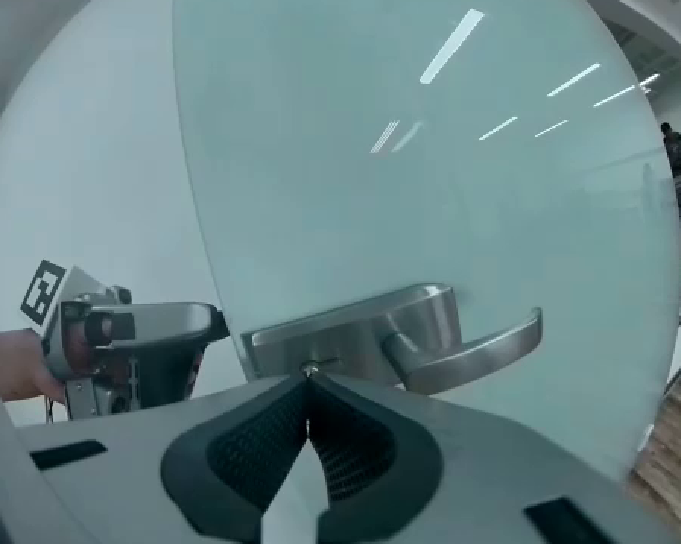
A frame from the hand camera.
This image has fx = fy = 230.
[request] How far back from the lens is pixel (x=256, y=427), in centimeters?
[reply] 6.7 cm
[request] how far between the lock plate @ (x=350, y=322) and pixel (x=444, y=172)
Measure in centimeters.
[reply] 14.3 cm
[request] Estimate how far pixel (x=230, y=110) lies from pixel (x=256, y=427) in the physical scene. Measure in centimeters.
[reply] 21.6 cm
